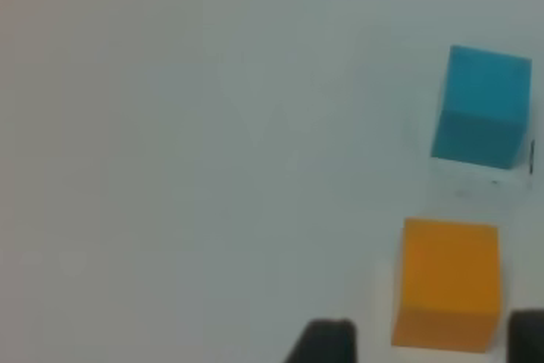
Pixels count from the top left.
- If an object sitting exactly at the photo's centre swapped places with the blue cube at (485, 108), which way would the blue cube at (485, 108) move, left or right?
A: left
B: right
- A
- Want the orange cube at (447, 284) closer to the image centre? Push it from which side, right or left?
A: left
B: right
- B
